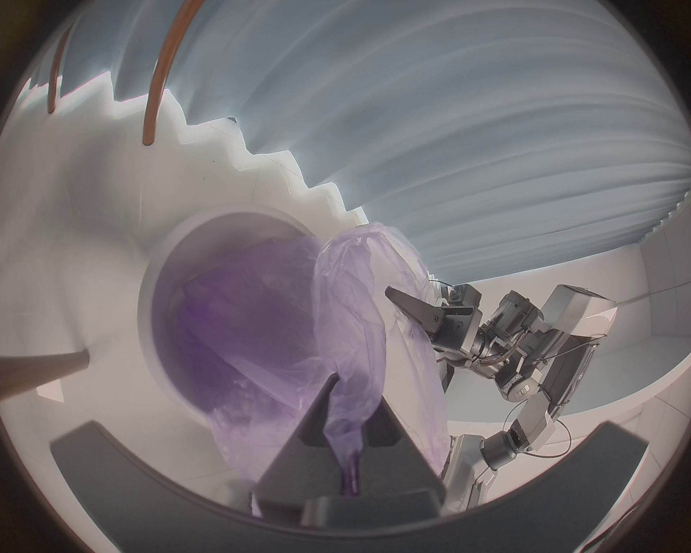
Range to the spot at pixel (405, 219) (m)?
0.806 meters.
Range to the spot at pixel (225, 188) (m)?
0.377 meters.
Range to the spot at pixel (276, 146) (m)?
0.426 meters.
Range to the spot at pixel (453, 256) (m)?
1.187 meters.
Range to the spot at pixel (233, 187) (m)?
0.394 meters.
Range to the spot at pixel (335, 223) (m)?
0.719 meters.
